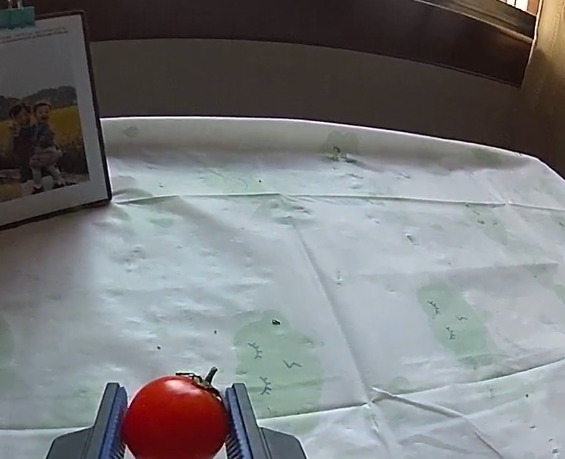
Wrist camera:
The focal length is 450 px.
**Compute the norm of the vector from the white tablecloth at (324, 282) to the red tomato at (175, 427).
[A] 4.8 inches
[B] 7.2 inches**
B

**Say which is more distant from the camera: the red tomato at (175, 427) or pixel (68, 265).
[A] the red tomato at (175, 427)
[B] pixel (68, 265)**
B

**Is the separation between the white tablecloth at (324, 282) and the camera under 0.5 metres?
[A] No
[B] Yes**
B

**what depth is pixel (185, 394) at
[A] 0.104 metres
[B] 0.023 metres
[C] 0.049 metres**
A

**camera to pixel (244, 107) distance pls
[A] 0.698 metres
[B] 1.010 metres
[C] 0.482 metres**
A

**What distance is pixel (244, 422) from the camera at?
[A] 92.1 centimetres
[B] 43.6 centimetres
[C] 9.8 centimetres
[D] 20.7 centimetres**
C

